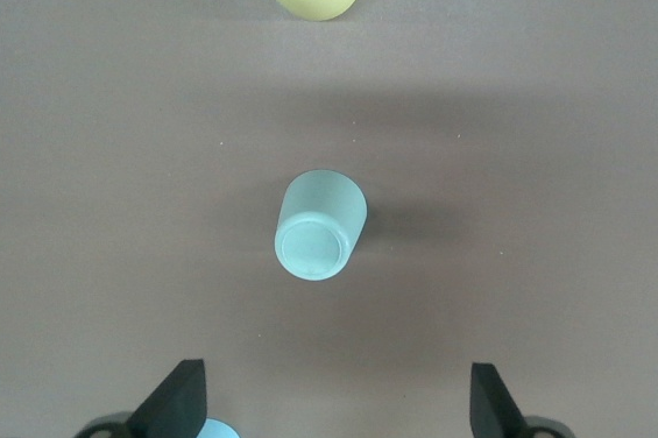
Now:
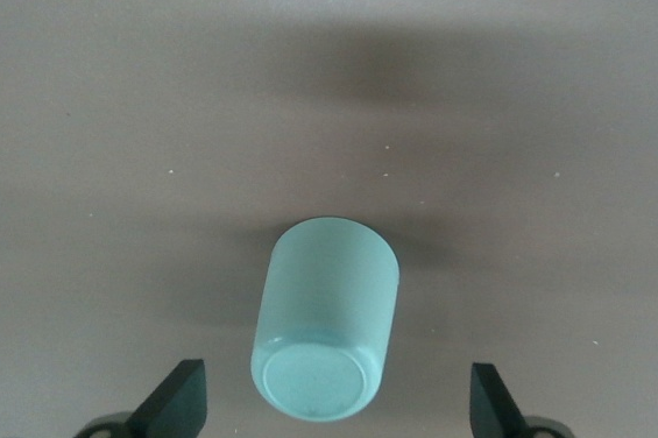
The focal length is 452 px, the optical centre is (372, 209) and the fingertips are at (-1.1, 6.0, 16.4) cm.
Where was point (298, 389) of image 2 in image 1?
[301, 255]
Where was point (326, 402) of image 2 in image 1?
[318, 264]
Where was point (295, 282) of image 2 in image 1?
[300, 199]
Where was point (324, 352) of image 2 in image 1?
[317, 229]
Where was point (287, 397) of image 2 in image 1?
[295, 262]
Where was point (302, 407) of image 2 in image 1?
[303, 268]
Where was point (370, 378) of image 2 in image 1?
[344, 248]
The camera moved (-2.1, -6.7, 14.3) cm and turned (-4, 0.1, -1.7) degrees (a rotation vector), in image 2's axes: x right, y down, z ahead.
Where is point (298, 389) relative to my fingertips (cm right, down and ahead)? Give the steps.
In image 1: (301, 255)
Lens distortion: small
Corrected for the turn = (301, 255) rotated by (4, -0.1, 1.7) degrees = (300, 221)
Parallax in y = 221 - 389 = -168 px
Pixels from centre = 221 - 209 = 12 px
Depth = (focal length * move down - pixels from centre * move ahead) / parallax = (452 * (-6.7) - 12 * 14.3) / (-168) = (-3028.4 - 171.6) / (-168) = -3200 / (-168) = 19.0 cm
Right of the camera = (x - centre x) * depth / focal length = (298 - 372) * 19.0 / 452 = -3.1 cm
Down from the camera = (y - centre y) * depth / focal length = (389 - 209) * 19.0 / 452 = 7.6 cm
Offset = (right, down, depth) - fingertips = (-3.1, 7.6, 19.0) - (-1.1, 6.0, 16.4) = (-2.0, 1.6, 2.6) cm
Between the fingers? no
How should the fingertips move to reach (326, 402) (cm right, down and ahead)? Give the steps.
In image 1: (318, 264)
Lens distortion: small
Corrected for the turn = (318, 264) rotated by (4, -0.1, 1.7) degrees = (316, 231)
Parallax in y = 231 - 402 = -171 px
Pixels from centre = 231 - 209 = 22 px
Depth = (focal length * move down - pixels from centre * move ahead) / parallax = (452 * (-6.7) - 22 * 14.3) / (-171) = (-3028.4 - 314.6) / (-171) = -3343 / (-171) = 19.5 cm
Right of the camera = (x - centre x) * depth / focal length = (326 - 372) * 19.5 / 452 = -2.0 cm
Down from the camera = (y - centre y) * depth / focal length = (402 - 209) * 19.5 / 452 = 8.3 cm
Offset = (right, down, depth) - fingertips = (-2.0, 8.3, 19.5) - (-1.1, 6.0, 16.4) = (-0.9, 2.3, 3.1) cm
Between the fingers? no
